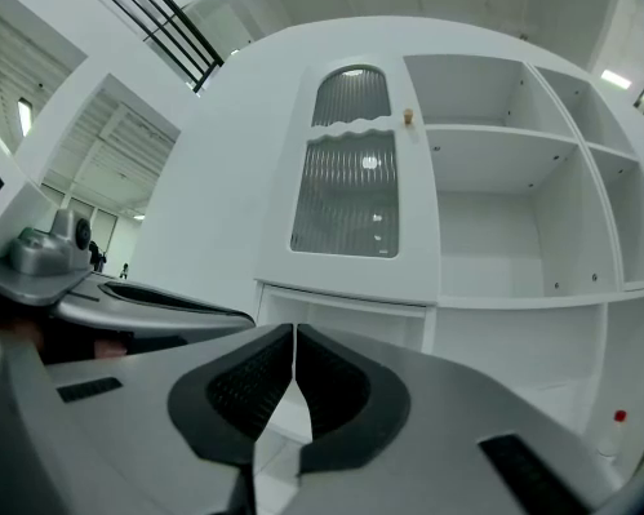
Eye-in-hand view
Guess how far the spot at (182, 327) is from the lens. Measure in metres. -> Somewhere near 0.082 metres.
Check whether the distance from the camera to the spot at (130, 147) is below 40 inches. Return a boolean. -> False
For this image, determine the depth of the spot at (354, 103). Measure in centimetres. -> About 36.6 centimetres from the camera.
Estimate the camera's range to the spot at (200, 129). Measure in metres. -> Depth: 1.073 metres.
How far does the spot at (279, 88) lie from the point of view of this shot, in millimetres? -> It's 880 millimetres away.
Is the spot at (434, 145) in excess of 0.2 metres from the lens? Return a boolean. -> True
